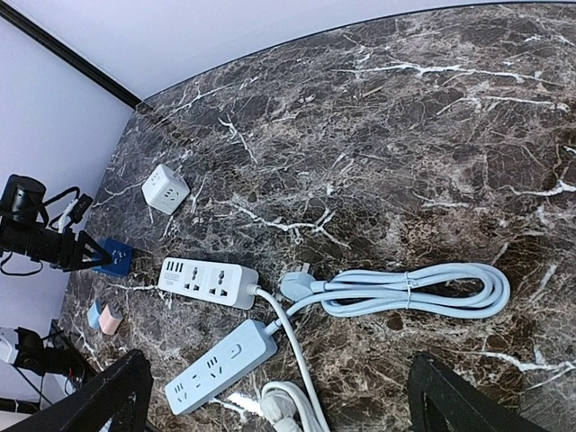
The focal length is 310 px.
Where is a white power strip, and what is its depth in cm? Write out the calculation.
Position in the image: (214, 283)
Opposite edges: (204, 300), (212, 262)
Apparent span = √((212 - 204)² + (300 - 262)²) = 39 px
Real span ≈ 4.8 cm
Depth = focal length × real span / apparent span = 310 × 4.8 / 39 = 38.2 cm
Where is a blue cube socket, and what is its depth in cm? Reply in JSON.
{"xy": [121, 252], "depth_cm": 52.1}
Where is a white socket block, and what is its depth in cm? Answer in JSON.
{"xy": [165, 189], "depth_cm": 47.0}
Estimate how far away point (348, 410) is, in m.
0.25
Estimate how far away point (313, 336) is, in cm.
30.3
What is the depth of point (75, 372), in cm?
52.1
